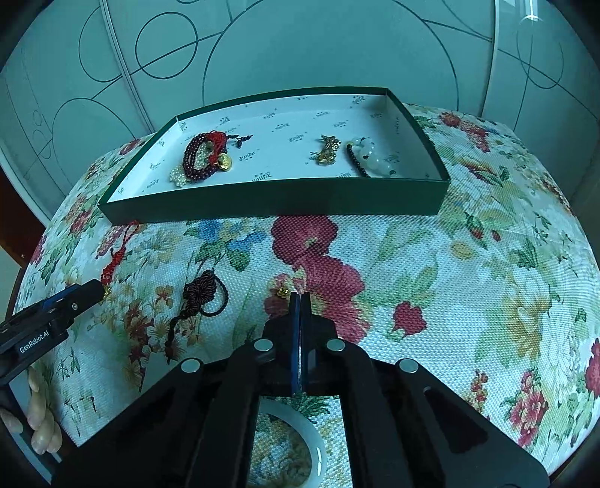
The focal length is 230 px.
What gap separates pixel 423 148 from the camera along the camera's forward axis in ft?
0.564

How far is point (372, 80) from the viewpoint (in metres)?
0.314

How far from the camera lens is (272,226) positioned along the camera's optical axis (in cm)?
17.3

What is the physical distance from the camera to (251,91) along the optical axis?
0.353m

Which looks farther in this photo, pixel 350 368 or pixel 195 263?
pixel 195 263

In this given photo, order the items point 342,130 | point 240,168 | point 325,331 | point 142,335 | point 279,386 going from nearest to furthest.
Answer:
point 279,386
point 325,331
point 142,335
point 240,168
point 342,130

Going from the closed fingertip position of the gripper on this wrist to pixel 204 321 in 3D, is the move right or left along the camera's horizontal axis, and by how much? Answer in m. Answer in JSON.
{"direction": "left", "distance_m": 0.062}

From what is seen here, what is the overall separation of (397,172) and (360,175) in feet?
0.117

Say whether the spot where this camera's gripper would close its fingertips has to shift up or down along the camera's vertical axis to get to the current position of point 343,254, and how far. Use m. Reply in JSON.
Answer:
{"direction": "up", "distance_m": 0.028}

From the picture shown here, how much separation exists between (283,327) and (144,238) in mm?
177

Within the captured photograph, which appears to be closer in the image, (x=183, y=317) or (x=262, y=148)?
(x=183, y=317)

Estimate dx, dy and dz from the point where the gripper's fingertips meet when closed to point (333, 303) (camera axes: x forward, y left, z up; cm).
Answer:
(0.2, -1.8, 0.0)

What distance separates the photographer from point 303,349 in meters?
0.081

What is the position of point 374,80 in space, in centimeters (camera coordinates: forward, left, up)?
(31.3, -12.8, 28.0)

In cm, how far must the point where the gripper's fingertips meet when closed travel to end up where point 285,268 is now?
3.0

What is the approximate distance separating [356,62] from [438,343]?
40.4 centimetres

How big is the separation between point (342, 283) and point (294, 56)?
0.372 meters

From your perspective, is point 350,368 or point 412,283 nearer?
point 350,368

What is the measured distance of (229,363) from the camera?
2.68 inches

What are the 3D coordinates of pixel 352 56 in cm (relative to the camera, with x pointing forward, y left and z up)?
(28.5, -8.6, 30.7)

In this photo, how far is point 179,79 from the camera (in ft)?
1.064

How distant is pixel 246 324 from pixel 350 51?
1.338 feet

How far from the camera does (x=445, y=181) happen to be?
13.0 cm

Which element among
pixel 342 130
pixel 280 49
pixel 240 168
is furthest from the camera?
pixel 280 49

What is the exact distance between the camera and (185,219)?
189mm

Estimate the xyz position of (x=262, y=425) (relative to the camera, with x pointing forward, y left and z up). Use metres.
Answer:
(0.093, 0.020, -0.097)

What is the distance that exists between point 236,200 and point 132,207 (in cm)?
11.3
